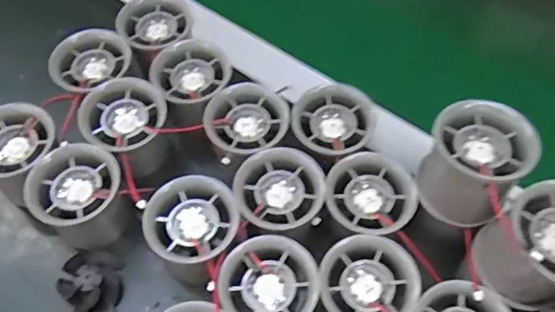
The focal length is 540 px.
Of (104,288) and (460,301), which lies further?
(104,288)

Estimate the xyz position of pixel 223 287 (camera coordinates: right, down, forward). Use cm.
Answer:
(-3.1, 7.6, 30.9)

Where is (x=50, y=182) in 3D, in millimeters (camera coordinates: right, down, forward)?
(-145, 17, 343)

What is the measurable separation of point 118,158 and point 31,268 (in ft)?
0.331

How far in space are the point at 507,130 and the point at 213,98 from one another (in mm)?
189

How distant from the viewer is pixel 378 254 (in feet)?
1.063

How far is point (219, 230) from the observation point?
1.084 feet

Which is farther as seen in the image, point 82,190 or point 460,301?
point 82,190

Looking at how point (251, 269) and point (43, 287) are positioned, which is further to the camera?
point (43, 287)

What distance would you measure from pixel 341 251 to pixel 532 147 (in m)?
0.122

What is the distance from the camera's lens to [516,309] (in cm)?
30.3

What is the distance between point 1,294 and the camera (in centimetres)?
36.4

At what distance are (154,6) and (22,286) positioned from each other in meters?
0.226

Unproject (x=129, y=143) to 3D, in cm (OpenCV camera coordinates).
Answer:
(-10.0, -0.8, 36.1)

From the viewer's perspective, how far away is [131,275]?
0.369 m

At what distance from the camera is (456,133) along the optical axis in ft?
1.017

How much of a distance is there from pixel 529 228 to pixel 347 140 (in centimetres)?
12.8

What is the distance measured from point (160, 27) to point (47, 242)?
0.588ft

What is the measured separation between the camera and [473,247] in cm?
31.8

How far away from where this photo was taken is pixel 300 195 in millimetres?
346

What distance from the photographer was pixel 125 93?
0.377 m
